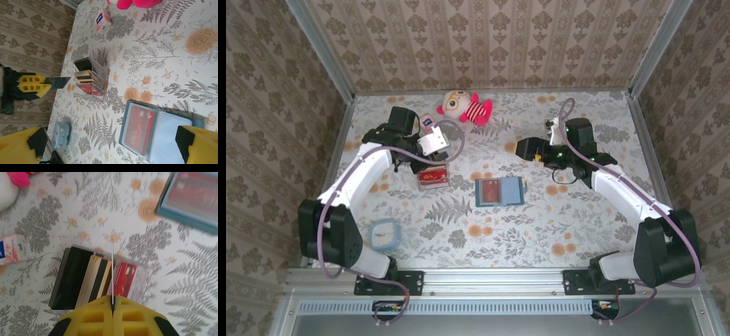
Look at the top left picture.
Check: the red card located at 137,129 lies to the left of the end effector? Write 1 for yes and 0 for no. 0
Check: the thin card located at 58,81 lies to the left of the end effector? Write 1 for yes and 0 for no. 1
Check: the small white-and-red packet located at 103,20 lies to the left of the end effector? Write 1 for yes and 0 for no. 1
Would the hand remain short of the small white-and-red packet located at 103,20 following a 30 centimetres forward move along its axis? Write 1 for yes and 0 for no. 1
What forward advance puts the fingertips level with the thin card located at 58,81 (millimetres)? 211 millimetres
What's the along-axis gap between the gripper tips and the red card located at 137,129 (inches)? 5.3 inches
